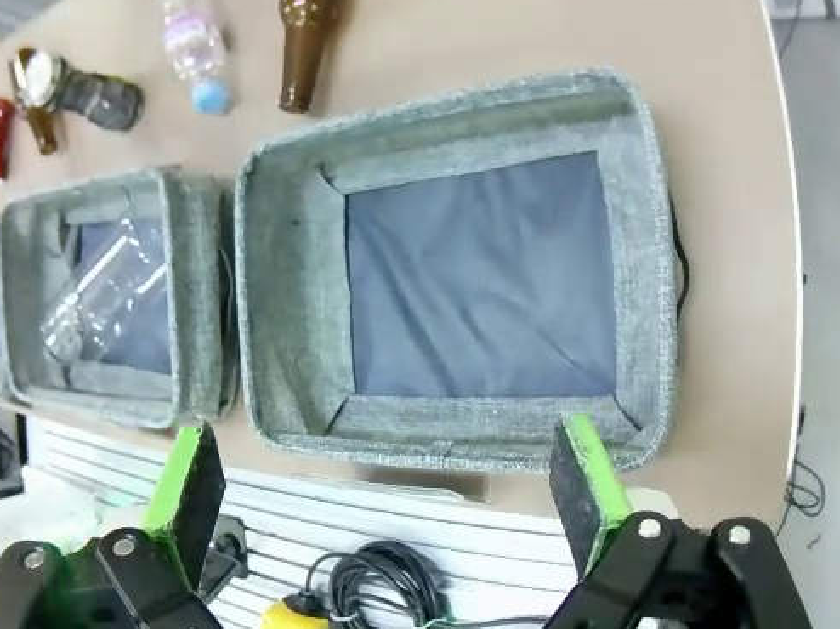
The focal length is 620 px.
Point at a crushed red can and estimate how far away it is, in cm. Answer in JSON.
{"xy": [0, 109], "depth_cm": 78.0}
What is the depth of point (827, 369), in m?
0.928
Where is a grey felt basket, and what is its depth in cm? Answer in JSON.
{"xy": [318, 187], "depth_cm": 48.8}
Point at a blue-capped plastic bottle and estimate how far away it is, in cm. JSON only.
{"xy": [192, 41], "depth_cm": 53.8}
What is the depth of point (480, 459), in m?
0.340
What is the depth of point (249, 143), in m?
0.553
